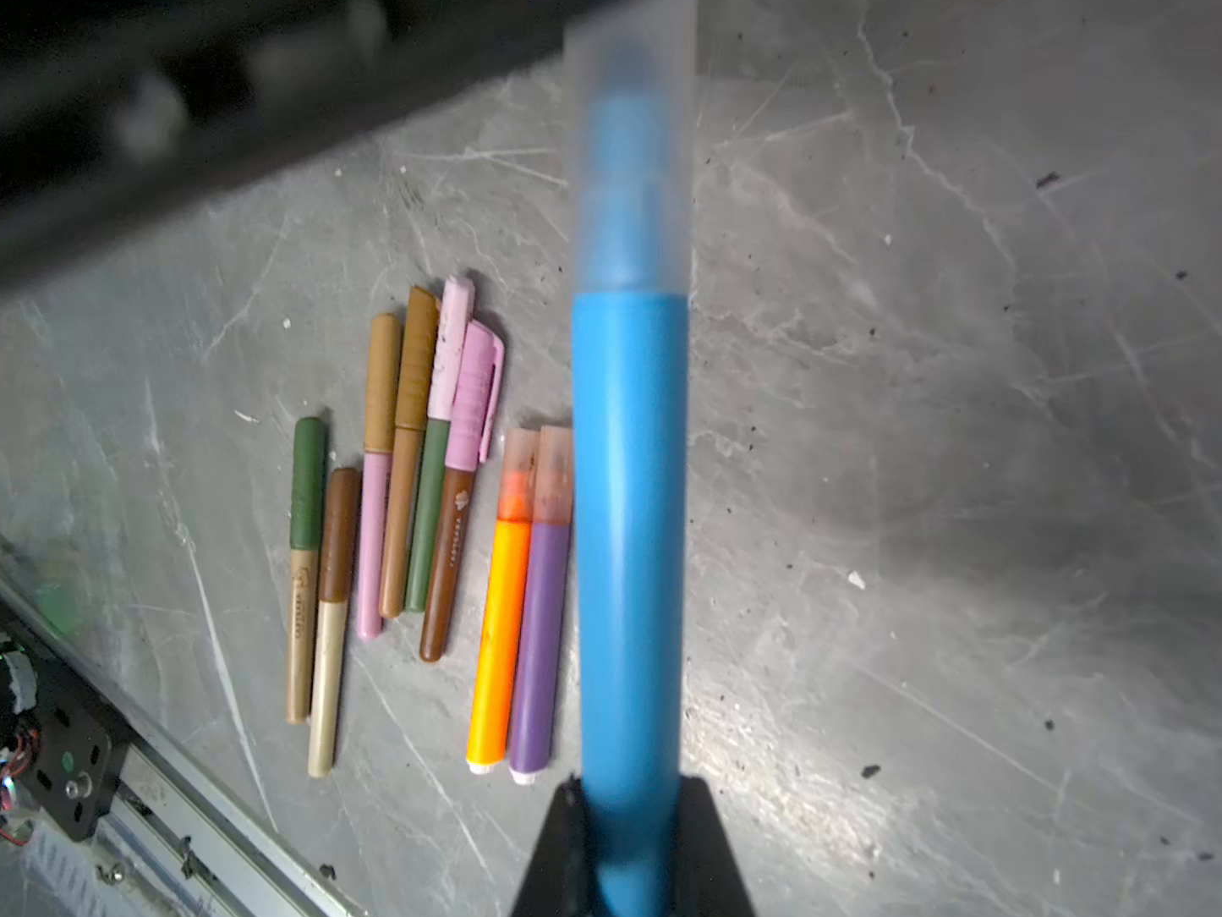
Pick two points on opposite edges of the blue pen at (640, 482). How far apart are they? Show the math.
Physical size ~ 1.4 cm
Edges: (577, 481), (684, 483)
Size in the image = sqrt((684 - 577)**2 + (483 - 481)**2) = 107 px
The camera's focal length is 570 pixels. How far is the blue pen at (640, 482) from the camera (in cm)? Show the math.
Depth = focal length * physical size / size in the image = 570 * 1.4 / 107 = 7.5 cm
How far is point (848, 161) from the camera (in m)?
0.198
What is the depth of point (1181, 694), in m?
0.165
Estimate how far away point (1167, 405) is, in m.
0.167
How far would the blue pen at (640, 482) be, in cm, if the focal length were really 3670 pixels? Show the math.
Depth = focal length * physical size / size in the image = 3670 * 1.4 / 107 = 48.0 cm
